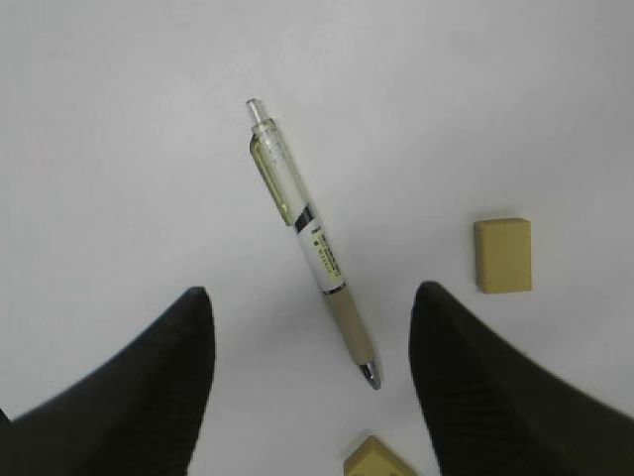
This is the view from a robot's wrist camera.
What's the distance from my viewpoint to pixel (x=546, y=132)?
A. 12.4 cm
B. 21.0 cm
B
Pixel (x=546, y=132) to pixel (x=64, y=174), how far?
A. 21.5 cm
B. 10.8 cm
C. 85.5 cm
D. 42.9 cm
A
How far away does pixel (x=610, y=94) sit from the point where this was shot?
A. 37.9 cm
B. 6.1 cm
C. 11.3 cm
D. 20.6 cm
D
Compare pixel (x=608, y=180) with pixel (x=146, y=404): which one is closer to the camera?
A. pixel (x=146, y=404)
B. pixel (x=608, y=180)
A
Check: pixel (x=115, y=408) nearer than 3 cm to camera?
A. No
B. Yes
A
